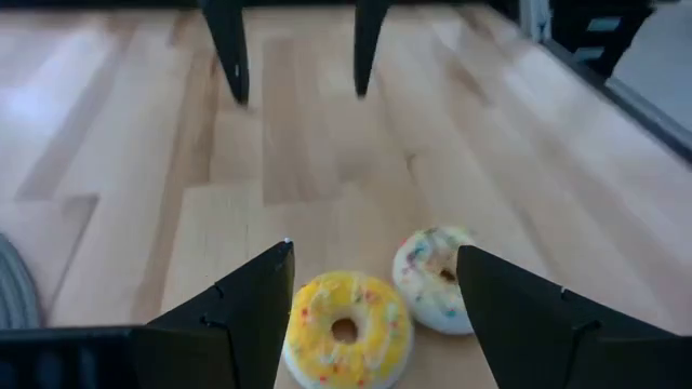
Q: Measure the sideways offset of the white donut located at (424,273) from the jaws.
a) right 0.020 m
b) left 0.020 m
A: a) right 0.020 m
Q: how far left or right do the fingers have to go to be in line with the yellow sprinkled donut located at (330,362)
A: left 0.017 m
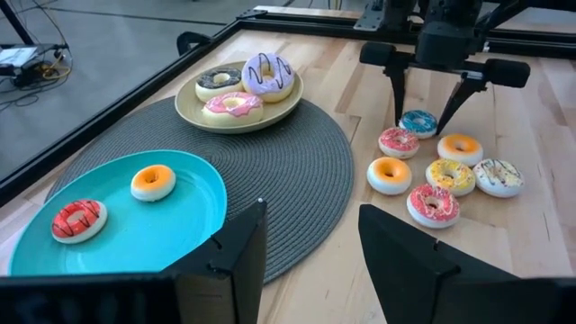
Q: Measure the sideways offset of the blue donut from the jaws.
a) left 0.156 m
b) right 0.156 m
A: b) right 0.156 m
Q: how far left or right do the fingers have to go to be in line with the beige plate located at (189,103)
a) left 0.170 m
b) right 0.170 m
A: a) left 0.170 m
